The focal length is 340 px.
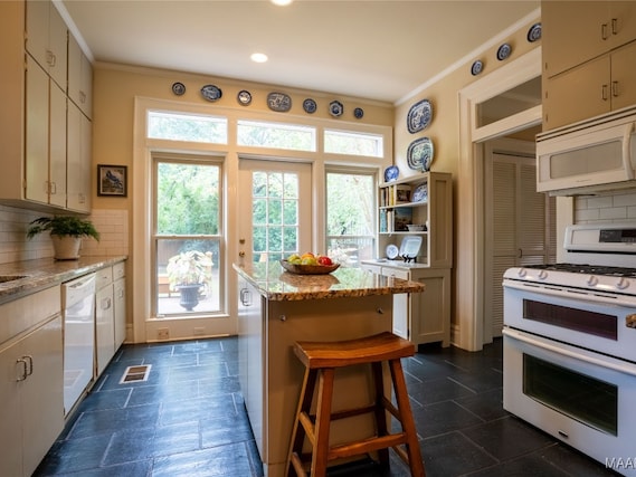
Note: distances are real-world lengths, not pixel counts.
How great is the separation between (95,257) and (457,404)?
10.5ft

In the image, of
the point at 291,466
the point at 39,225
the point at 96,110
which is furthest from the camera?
the point at 96,110

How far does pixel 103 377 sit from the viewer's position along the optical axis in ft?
8.59

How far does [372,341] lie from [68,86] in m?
3.02

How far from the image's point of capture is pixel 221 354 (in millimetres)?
3153

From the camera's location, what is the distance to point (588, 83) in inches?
77.1

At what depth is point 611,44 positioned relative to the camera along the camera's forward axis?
6.08 ft

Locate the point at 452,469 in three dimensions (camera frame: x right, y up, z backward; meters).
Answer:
(0.64, -1.09, -1.59)

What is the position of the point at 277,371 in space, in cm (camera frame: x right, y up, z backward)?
(-18, -58, -147)

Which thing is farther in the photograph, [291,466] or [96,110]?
[96,110]

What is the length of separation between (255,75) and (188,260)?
2.14m

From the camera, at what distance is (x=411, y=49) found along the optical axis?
310cm

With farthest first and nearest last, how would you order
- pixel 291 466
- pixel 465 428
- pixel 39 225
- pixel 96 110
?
pixel 96 110 → pixel 39 225 → pixel 465 428 → pixel 291 466

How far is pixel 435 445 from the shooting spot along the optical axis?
1785mm

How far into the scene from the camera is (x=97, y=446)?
5.87ft

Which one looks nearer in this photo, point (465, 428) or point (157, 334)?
point (465, 428)

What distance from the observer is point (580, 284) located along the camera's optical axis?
1.64m

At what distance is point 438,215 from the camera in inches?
131

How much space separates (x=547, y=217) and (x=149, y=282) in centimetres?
441

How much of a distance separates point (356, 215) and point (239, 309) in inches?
97.2

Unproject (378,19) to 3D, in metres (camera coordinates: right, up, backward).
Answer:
(0.48, 1.74, -2.67)

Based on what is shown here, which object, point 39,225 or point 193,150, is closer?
point 39,225

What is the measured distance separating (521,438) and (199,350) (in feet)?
8.78
